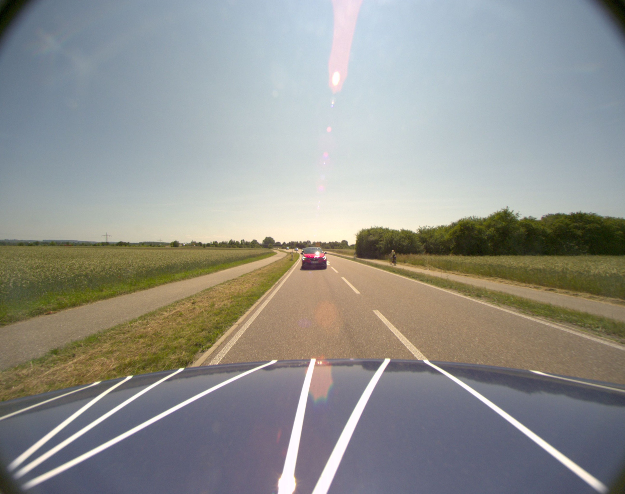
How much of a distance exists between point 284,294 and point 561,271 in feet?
42.6

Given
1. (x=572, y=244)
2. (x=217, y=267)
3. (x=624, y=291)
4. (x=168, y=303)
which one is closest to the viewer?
(x=168, y=303)

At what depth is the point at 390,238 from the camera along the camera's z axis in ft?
114

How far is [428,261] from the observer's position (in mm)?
22492

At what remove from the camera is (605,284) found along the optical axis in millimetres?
8848

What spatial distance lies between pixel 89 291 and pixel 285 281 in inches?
302

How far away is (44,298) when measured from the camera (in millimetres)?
7058

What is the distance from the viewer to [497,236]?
32.9m

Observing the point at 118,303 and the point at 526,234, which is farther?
the point at 526,234

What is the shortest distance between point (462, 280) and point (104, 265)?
69.3 ft

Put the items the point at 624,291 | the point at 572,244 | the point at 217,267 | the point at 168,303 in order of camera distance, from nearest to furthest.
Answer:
the point at 168,303, the point at 624,291, the point at 217,267, the point at 572,244

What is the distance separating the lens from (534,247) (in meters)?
31.8

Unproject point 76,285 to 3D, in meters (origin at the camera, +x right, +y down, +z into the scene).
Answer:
(-9.38, 1.44, 8.67)

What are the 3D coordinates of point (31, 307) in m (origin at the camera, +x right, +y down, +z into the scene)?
(-8.29, 1.72, 6.46)

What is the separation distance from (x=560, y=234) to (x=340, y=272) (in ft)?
134

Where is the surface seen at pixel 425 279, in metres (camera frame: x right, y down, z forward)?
(5.36, 1.44, 10.50)

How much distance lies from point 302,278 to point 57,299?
913 centimetres

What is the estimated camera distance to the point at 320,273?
1390 cm

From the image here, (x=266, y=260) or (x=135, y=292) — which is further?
(x=266, y=260)

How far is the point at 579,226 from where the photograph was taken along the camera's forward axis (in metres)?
32.7

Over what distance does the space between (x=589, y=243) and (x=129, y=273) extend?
53.3 meters

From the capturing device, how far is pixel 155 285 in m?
10.5
